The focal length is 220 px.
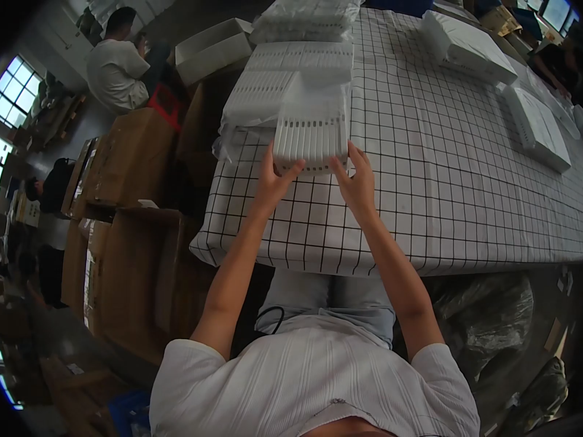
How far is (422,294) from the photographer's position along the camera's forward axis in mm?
322

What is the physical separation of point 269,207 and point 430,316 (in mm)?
354

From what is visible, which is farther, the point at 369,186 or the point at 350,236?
the point at 350,236

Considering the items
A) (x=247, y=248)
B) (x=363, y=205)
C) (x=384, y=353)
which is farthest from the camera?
(x=247, y=248)

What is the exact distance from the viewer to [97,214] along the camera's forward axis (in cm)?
72.3

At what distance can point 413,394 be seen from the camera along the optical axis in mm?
165

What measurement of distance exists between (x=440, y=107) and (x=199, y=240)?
30.65 inches

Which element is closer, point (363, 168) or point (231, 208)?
point (363, 168)

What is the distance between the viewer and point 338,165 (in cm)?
38.2

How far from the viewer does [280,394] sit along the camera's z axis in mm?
180

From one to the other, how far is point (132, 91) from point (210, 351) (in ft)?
4.340

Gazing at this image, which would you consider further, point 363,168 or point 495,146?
point 495,146

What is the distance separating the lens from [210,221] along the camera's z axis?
20.18 inches

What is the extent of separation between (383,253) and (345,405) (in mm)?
249

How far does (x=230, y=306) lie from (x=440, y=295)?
1.852 ft

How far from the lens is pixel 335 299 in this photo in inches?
21.66

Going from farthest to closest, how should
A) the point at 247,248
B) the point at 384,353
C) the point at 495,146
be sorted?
the point at 495,146
the point at 247,248
the point at 384,353

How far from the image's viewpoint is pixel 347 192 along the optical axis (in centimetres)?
36.3

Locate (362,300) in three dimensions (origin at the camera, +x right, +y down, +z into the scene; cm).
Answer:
(16.8, 19.6, 48.6)

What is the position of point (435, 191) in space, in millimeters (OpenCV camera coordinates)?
(342, -68, 451)

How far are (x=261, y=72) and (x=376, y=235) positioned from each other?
0.516m

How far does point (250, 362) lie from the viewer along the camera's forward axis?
0.225 meters

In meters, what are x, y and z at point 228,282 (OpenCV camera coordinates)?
(-0.116, 0.114, 0.382)
